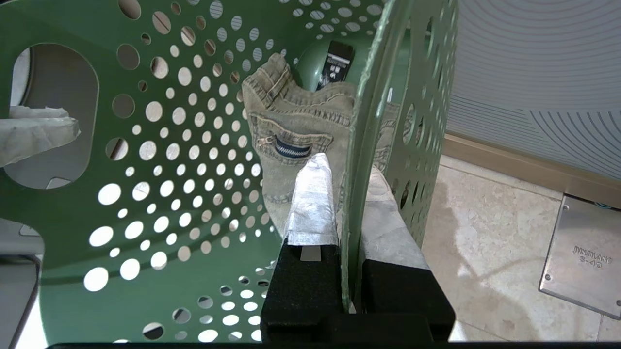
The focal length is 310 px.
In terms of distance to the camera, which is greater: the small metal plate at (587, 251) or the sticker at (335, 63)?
The small metal plate.

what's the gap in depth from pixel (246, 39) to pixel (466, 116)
~198 mm.

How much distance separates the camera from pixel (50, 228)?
~222 mm.

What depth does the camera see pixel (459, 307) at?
~705 mm.

